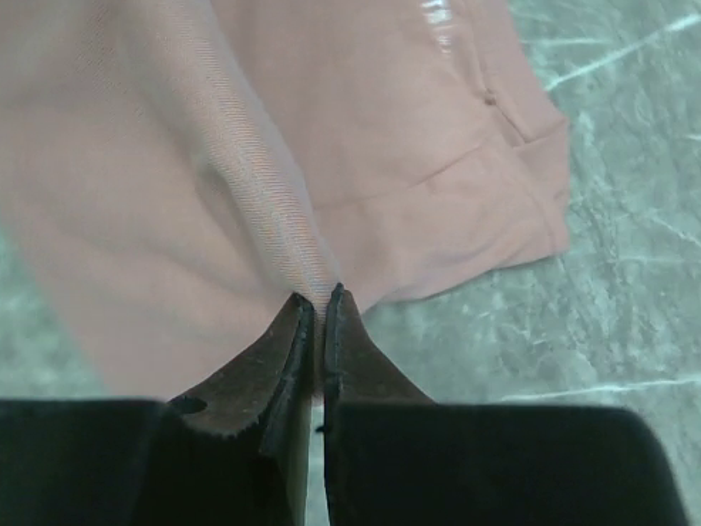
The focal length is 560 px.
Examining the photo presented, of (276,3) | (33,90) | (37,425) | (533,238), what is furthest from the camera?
(533,238)

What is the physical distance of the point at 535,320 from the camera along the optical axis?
1.045 ft

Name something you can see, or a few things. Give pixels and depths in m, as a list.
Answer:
- t-shirt (303, 37): 0.268 m
- marble (644, 250): 0.331 m

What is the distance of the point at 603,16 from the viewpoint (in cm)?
30.9

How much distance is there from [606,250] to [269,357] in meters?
0.28

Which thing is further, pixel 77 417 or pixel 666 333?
pixel 666 333

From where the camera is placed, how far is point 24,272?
0.26 metres

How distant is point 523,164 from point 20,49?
248 millimetres

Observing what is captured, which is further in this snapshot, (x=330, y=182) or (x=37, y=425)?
(x=330, y=182)

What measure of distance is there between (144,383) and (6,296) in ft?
0.25

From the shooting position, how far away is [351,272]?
0.28 m

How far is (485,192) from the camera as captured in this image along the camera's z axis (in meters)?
0.29

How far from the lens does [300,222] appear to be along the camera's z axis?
137mm

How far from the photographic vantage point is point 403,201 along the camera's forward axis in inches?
11.13

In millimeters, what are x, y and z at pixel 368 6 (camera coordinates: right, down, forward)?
(9, -128, 273)

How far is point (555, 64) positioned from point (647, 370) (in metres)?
0.19

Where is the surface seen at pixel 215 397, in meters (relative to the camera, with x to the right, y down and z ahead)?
(-0.019, 0.019, 0.079)

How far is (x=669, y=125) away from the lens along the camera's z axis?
0.33m
